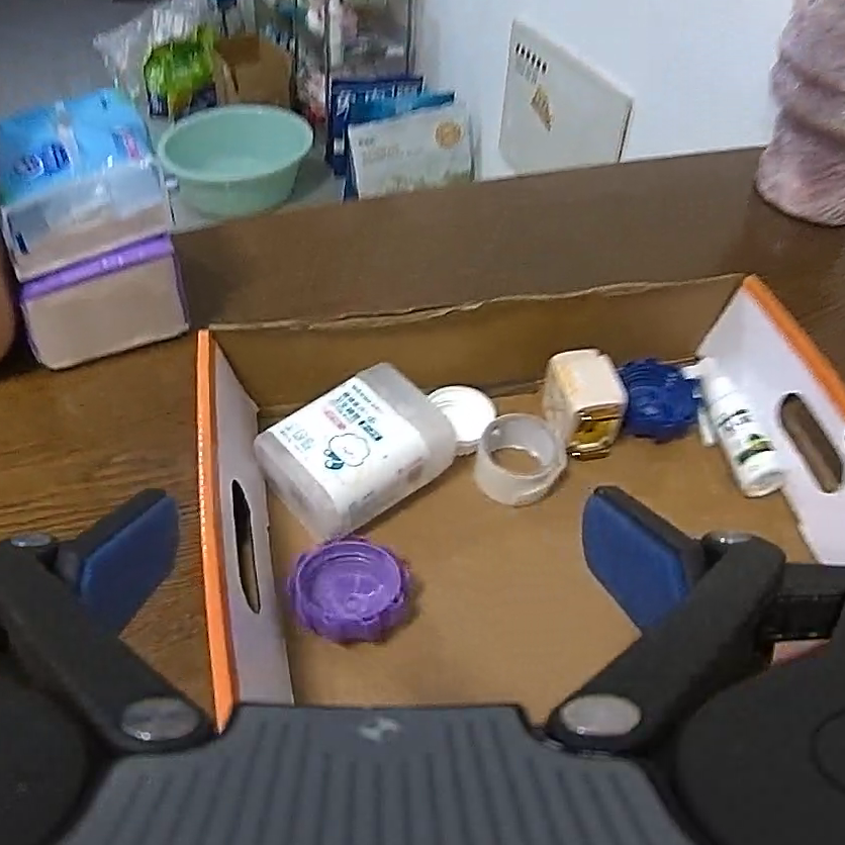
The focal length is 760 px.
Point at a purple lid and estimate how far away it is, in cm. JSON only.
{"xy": [353, 590], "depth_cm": 32.2}
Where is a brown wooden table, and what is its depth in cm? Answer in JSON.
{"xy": [4, 459], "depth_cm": 38.9}
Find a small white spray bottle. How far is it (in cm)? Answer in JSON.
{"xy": [742, 439], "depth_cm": 38.3}
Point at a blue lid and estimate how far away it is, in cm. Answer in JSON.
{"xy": [661, 398], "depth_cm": 41.3}
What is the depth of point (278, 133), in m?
1.971
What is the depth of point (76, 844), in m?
0.041
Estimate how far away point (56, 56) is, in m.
2.965
